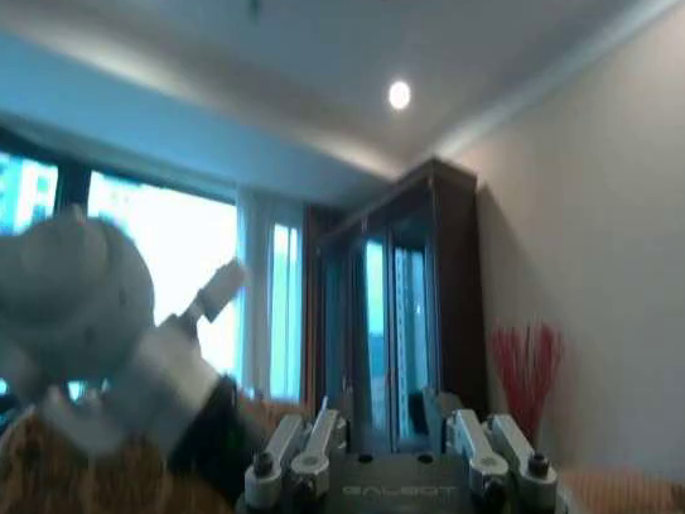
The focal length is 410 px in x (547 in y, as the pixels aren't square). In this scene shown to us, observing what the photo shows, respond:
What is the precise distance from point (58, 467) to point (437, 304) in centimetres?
186.1

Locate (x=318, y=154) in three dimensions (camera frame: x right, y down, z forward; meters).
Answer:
(-0.172, -0.563, 3.061)

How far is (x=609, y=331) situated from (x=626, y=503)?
0.70 m

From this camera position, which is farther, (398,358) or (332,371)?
(332,371)

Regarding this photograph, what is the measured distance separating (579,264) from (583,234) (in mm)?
123

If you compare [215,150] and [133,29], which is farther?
[215,150]

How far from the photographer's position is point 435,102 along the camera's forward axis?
293.2 cm

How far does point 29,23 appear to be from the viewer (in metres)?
2.14

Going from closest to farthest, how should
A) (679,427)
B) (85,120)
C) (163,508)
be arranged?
(163,508), (679,427), (85,120)

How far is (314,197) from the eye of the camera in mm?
3769

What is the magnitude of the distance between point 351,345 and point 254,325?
0.99 metres

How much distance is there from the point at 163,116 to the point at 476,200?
2.08m

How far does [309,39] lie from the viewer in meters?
2.46

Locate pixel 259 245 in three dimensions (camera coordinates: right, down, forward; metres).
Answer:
(-0.780, -0.078, 3.930)

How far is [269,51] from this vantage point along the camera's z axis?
8.369 feet

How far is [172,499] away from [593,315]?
1965mm

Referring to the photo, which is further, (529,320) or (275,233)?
(275,233)

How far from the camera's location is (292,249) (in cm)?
410.3

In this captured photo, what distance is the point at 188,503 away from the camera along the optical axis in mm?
1282

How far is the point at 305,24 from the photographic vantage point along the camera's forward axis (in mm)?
2364

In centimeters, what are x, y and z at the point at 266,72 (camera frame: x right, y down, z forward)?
(-48.6, -89.3, 271.3)

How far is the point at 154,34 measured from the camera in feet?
8.03

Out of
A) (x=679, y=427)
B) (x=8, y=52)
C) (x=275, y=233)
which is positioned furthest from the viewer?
(x=275, y=233)
